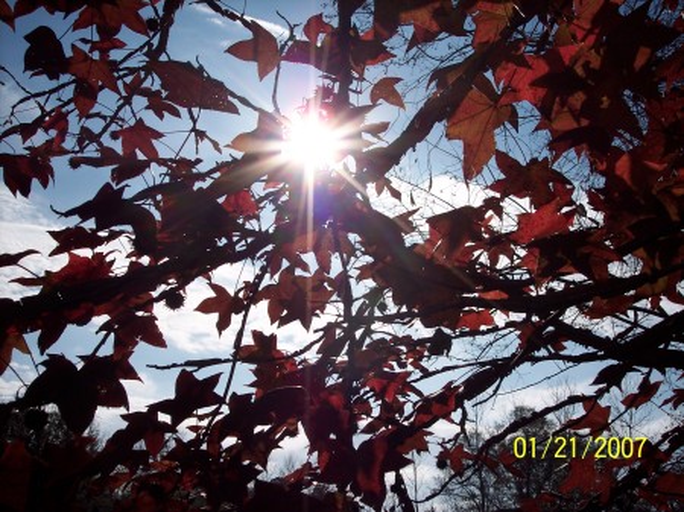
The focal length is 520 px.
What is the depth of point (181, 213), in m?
0.55
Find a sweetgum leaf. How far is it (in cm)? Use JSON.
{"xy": [257, 49], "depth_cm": 69.0}
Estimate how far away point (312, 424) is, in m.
0.63
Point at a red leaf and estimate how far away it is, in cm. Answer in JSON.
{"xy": [478, 126], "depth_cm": 60.7}
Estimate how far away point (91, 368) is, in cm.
64.4
